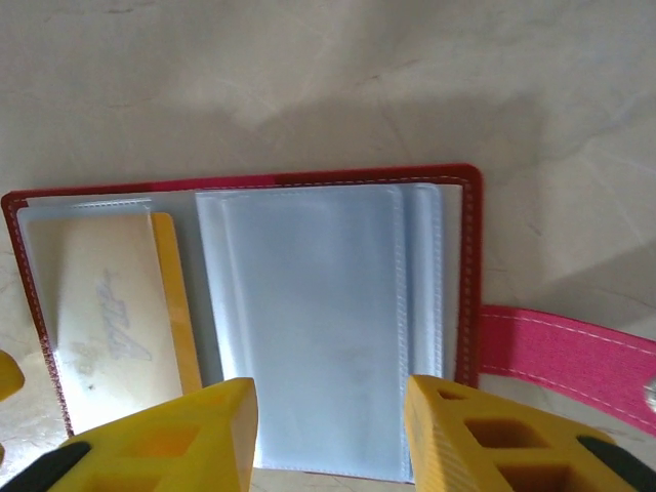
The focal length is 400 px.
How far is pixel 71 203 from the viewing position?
127 millimetres

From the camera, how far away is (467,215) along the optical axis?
109 mm

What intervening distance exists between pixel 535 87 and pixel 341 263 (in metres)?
0.07

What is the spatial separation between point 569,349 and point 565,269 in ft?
0.07

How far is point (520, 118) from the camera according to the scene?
104mm

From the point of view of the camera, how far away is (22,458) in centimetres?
18.2

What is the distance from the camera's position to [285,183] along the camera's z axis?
4.75 inches

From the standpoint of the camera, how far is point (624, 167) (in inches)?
4.01

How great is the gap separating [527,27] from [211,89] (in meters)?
0.09

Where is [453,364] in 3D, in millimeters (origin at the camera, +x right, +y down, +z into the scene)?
(39, 35, 119)

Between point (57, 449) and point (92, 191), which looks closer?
point (57, 449)

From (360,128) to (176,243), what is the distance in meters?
0.07

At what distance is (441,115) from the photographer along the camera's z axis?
108 mm

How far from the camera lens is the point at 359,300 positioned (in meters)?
0.12

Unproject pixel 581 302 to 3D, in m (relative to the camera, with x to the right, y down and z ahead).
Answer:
(0.073, 0.016, 0.112)

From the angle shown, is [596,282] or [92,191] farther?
[92,191]

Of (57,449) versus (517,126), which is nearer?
(57,449)
